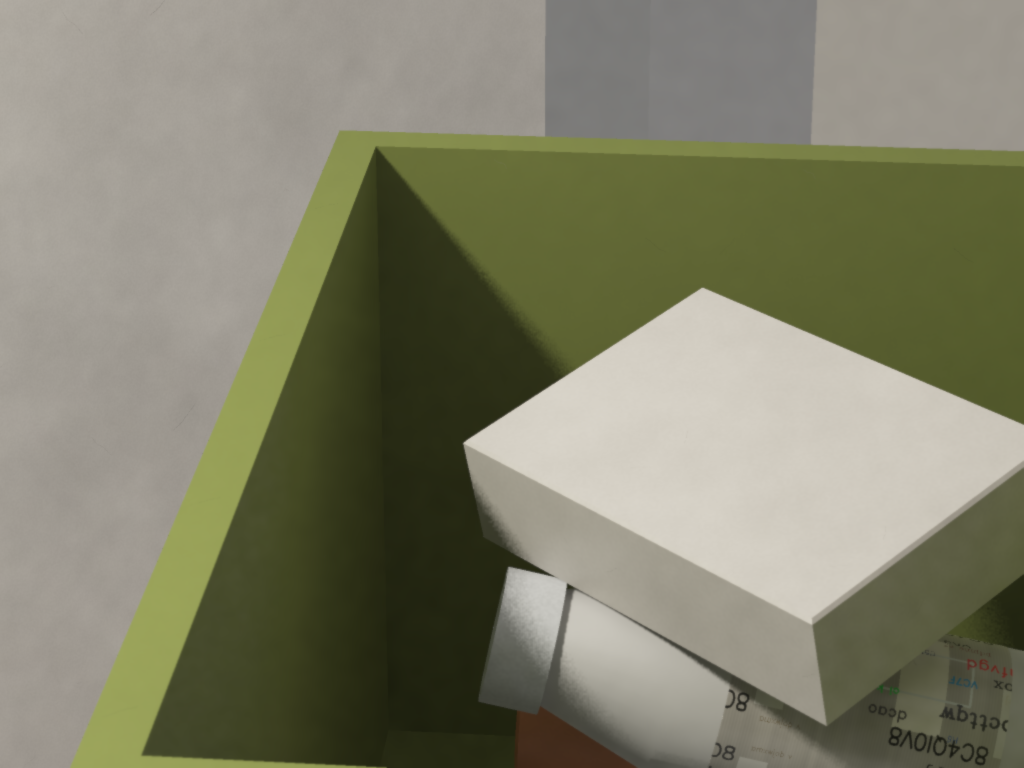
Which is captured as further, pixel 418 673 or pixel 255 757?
pixel 418 673

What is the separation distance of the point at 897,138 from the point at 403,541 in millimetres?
2246

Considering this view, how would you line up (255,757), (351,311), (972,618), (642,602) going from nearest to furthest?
(255,757) → (642,602) → (351,311) → (972,618)

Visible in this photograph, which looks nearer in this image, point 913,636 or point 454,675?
point 913,636

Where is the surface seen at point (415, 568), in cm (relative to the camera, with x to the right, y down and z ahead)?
(-2.5, 4.8, 76.6)

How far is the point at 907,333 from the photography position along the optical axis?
726 millimetres

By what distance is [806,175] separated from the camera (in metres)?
0.710

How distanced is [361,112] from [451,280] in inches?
19.12

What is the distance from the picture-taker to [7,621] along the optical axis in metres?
1.164

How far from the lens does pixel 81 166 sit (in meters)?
1.118

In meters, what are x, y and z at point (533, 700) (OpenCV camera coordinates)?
(0.005, 0.068, 0.628)

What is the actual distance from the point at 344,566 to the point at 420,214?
93 millimetres

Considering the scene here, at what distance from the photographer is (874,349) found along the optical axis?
0.728 m

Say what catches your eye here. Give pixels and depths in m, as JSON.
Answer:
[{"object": "box", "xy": [761, 499], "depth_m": 0.602}]

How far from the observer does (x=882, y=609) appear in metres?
0.581

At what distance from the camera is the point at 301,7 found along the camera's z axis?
3.829 feet

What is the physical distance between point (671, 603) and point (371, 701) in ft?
0.540

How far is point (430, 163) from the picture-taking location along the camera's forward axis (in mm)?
718
